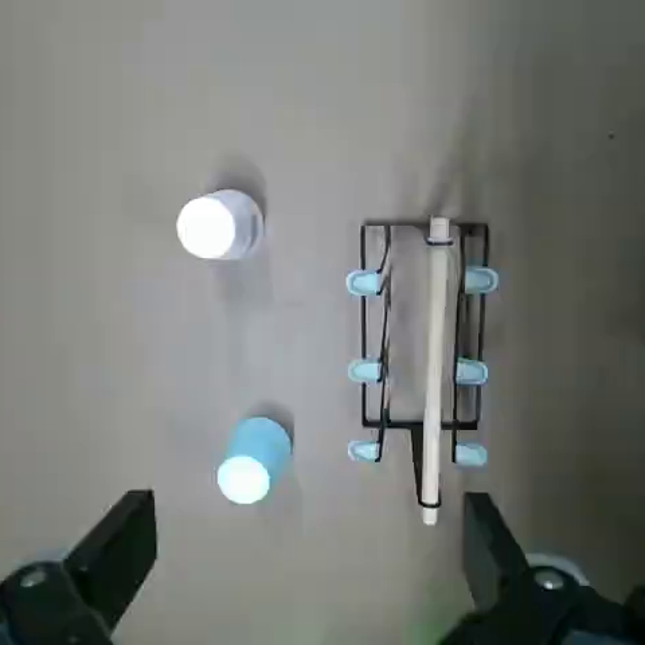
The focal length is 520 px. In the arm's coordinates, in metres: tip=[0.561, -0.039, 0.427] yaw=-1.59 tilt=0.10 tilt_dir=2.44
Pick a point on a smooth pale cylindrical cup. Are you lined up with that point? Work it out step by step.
Smooth pale cylindrical cup: at (219, 225)
Going straight down, the gripper lands at: (362, 298)
Error right in the picture ≈ -0.130 m
Error up in the picture ≈ 0.081 m
Picture right, in the arm's axes = (cos(yaw), sin(yaw)) = (cos(-1.59), sin(-1.59)) = (-0.019, -1.000)
Picture up, in the arm's axes = (-sin(yaw), cos(yaw)) = (1.000, -0.019)
Move = error right × picture right + error up × picture up = -0.130 × (-0.019, -1.000) + 0.081 × (1.000, -0.019) = (0.083, 0.128) m
Target = tip + move = (0.561, -0.039) + (0.083, 0.128) = (0.644, 0.089) m
Distance to move = √(0.083² + 0.128²) = 0.153 m
Lined up (within 0.02 m)? 0.153 ≥ 0.02, so no
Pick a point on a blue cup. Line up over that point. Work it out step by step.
Blue cup: at (261, 449)
Going straight down, the gripper lands at: (362, 298)
Error right in the picture ≈ -0.105 m
Error up in the picture ≈ -0.156 m
Picture right, in the arm's axes = (cos(yaw), sin(yaw)) = (cos(-1.59), sin(-1.59)) = (-0.019, -1.000)
Picture up, in the arm's axes = (-sin(yaw), cos(yaw)) = (1.000, -0.019)
Move = error right × picture right + error up × picture up = -0.105 × (-0.019, -1.000) + (-0.156) × (1.000, -0.019) = (-0.154, 0.108) m
Target = tip + move = (0.561, -0.039) + (-0.154, 0.108) = (0.407, 0.069) m
Distance to move = √((-0.154)² + 0.108²) = 0.188 m
Lined up to begin with (within 0.02 m)? 0.188 ≥ 0.02, so no
